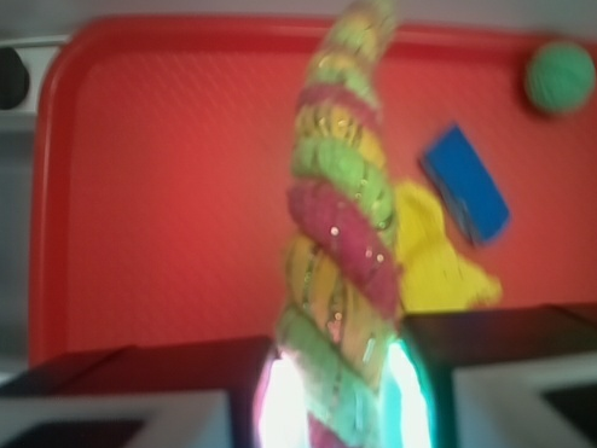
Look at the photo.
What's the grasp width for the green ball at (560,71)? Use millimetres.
38 mm
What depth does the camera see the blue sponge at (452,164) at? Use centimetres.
22.9 cm
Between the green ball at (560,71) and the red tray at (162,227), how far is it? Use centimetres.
25.0 cm
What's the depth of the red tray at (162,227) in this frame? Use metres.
0.245 m
